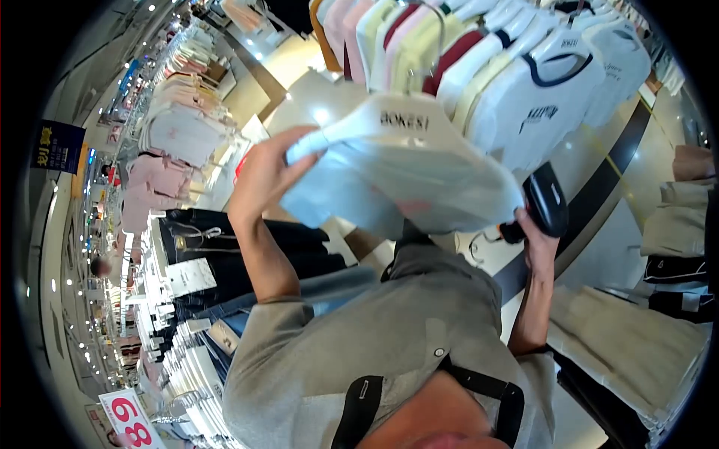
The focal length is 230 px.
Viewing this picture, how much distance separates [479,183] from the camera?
0.268 meters

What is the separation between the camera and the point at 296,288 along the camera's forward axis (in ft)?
1.315

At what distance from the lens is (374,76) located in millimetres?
412

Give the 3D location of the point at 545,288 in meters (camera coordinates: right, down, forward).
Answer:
(0.281, 0.076, 0.287)

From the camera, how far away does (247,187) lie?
231mm

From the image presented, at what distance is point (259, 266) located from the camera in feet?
1.004

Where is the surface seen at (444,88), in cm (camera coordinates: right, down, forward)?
(10.2, -21.3, 25.7)

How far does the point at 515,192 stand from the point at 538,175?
0.042 meters

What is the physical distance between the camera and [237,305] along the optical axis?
1.477ft

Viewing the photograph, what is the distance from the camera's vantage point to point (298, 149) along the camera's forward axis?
24.6 centimetres

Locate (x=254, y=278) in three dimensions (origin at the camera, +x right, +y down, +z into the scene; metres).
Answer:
(-0.185, 0.058, 0.327)

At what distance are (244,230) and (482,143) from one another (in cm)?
36.1

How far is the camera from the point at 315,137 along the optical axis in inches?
9.20

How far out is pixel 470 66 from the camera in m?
0.225

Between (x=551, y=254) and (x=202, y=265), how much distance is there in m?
0.734
